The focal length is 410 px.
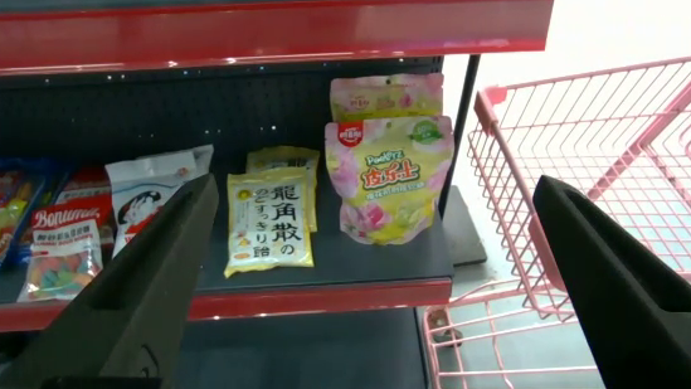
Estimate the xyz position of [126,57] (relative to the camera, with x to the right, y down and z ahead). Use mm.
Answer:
(-148, -92, 275)

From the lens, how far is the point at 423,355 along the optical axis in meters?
0.954

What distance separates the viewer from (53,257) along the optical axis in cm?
60.3

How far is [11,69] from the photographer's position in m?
0.274

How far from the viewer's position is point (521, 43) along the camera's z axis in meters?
0.294

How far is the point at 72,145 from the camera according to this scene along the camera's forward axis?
2.433ft

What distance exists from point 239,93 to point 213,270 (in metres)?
0.296

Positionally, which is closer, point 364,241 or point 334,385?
point 364,241

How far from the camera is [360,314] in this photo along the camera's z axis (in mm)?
1005

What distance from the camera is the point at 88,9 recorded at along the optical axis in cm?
26.6

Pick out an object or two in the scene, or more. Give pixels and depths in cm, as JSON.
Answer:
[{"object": "pink cart", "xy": [647, 140], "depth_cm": 65.5}]

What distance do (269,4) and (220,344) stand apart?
0.852 m

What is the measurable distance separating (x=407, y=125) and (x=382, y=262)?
212 millimetres

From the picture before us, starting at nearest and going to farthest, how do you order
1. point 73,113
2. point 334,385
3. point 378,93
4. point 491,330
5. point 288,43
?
point 288,43, point 378,93, point 73,113, point 334,385, point 491,330

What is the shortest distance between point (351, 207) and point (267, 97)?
0.255 meters

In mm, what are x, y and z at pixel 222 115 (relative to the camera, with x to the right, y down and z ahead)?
(-218, -138, 719)

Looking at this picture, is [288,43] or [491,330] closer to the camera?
[288,43]

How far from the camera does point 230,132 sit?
0.742 metres
